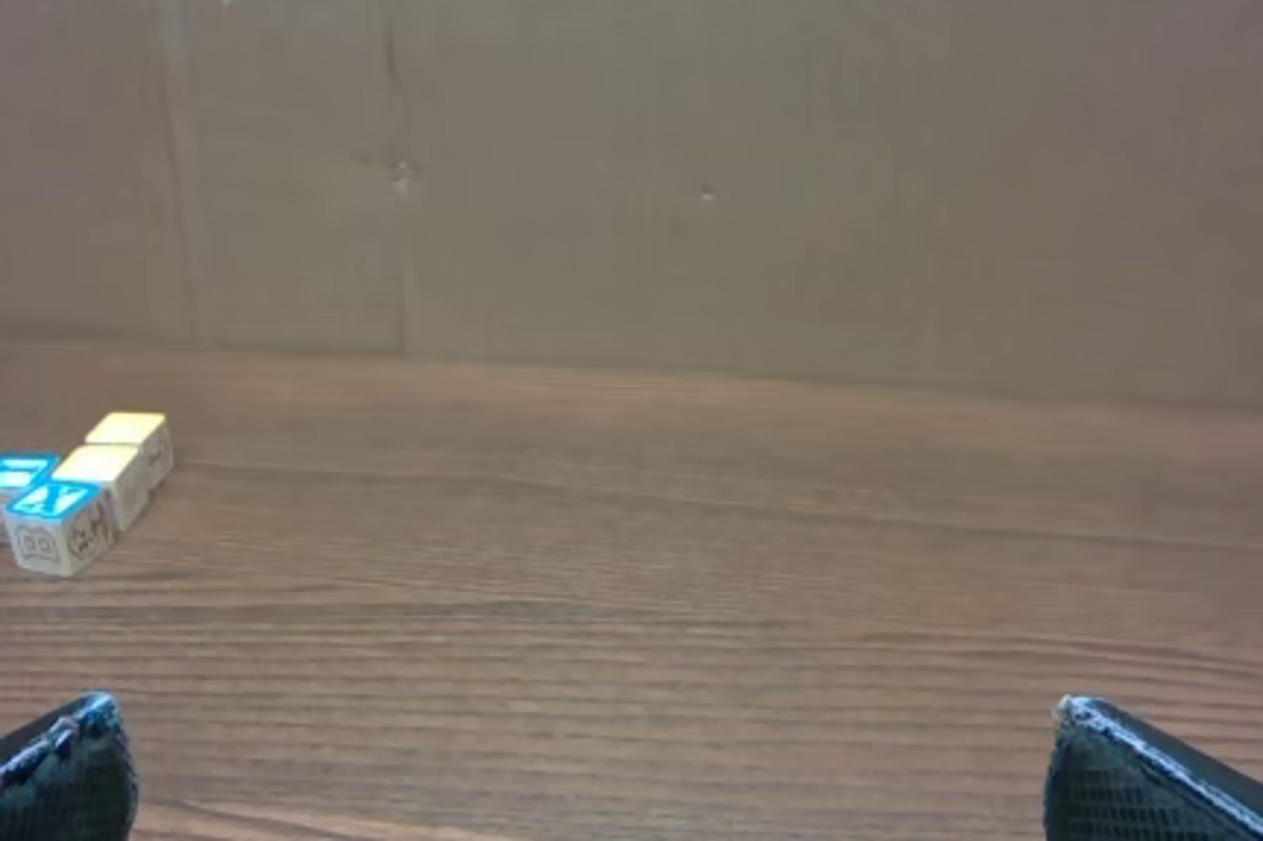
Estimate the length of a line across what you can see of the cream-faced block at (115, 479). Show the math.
Real span ≈ 4.1 cm
Edges: (77, 448), (145, 504)
Span in the image = √((145 − 77)² + (504 − 448)²) = 88 px
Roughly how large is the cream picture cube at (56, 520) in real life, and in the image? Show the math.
Real span ≈ 4.2 cm
Edges: (45, 481), (71, 572)
Span in the image = √((71 − 45)² + (572 − 481)²) = 95 px
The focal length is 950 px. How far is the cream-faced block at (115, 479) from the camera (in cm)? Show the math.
Distance = focal length × real span / span in the image = 950 × 4.1 / 88 = 44.3 cm
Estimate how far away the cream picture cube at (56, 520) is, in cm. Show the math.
Distance = focal length × real span / span in the image = 950 × 4.2 / 95 = 42.0 cm
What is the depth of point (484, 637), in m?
0.39
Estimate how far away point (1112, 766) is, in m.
0.08
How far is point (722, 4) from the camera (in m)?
0.53
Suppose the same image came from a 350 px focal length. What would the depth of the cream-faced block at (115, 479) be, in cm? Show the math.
Distance = focal length × real span / span in the image = 350 × 4.1 / 88 = 16.3 cm
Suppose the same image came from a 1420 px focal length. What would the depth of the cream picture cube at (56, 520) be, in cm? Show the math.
Distance = focal length × real span / span in the image = 1420 × 4.2 / 95 = 62.8 cm
